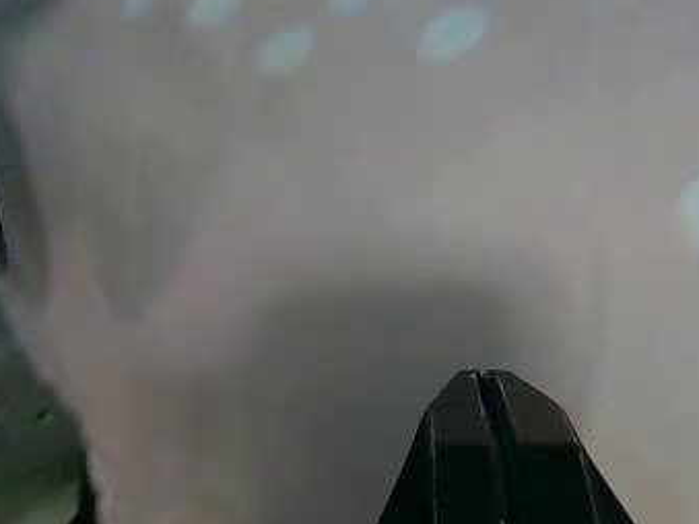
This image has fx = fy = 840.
1. Measured from the camera, is pixel 462,67 farther than pixel 580,481? Format: JSON
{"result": true}
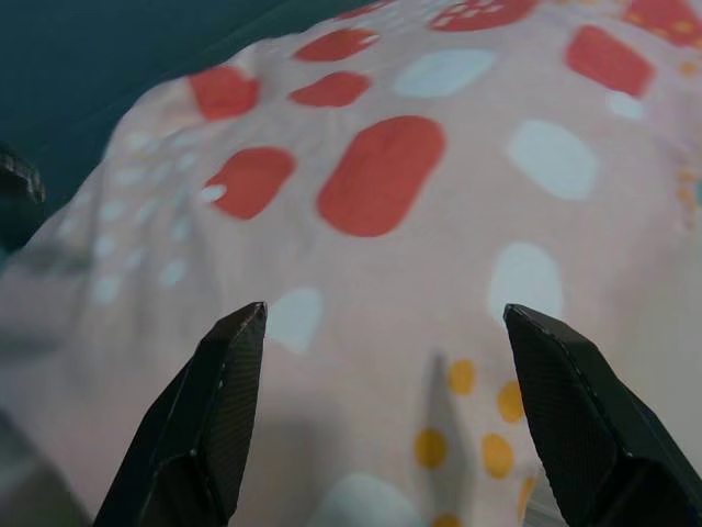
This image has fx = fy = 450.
2. Measured from the camera, is pixel 585,321 farther than pixel 568,64? Format: JSON
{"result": false}
